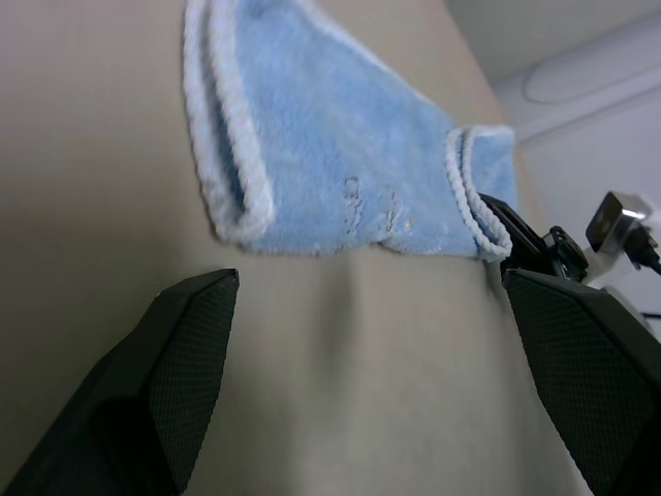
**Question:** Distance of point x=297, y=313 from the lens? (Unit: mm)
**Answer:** The depth is 128 mm.

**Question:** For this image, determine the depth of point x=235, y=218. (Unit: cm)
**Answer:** It's roughly 10.6 cm from the lens.

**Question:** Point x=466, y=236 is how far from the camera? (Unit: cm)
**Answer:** Around 25.8 cm.

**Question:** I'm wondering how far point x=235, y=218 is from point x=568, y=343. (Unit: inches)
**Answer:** Looks like 3.1 in.

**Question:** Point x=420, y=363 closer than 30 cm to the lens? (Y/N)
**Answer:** Y

